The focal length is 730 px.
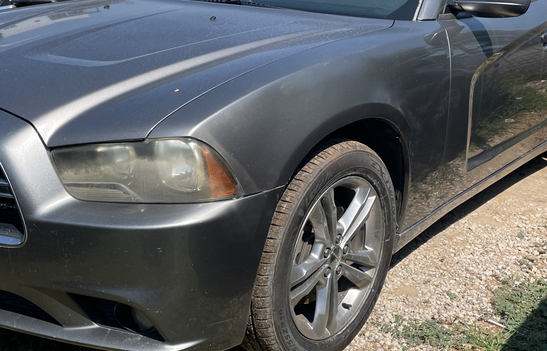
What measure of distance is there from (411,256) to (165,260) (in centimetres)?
188

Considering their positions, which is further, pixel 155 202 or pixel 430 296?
pixel 430 296

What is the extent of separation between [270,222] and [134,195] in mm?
441

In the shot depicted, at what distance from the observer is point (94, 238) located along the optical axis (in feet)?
6.79

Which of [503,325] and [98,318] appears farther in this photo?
[503,325]

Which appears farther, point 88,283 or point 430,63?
point 430,63

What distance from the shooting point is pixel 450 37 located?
308 centimetres

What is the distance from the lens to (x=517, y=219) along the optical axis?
4.19m

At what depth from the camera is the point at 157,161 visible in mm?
2084

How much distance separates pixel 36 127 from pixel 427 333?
1.74 m

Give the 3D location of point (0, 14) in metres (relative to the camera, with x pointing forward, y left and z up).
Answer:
(3.35, 1.27, 0.75)

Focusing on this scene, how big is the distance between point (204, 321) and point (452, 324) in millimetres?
1296

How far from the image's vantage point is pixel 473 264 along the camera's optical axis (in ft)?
11.8

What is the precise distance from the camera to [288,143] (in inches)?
90.3

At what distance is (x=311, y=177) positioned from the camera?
2401 mm

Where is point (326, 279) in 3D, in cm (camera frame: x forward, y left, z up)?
(265, -19, -38)

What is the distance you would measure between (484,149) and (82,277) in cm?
209

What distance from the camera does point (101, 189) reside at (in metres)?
2.11

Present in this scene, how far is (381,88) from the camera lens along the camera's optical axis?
268 cm

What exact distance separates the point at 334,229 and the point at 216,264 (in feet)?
2.06

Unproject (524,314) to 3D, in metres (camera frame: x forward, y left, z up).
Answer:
(3.13, -1.07, -0.59)
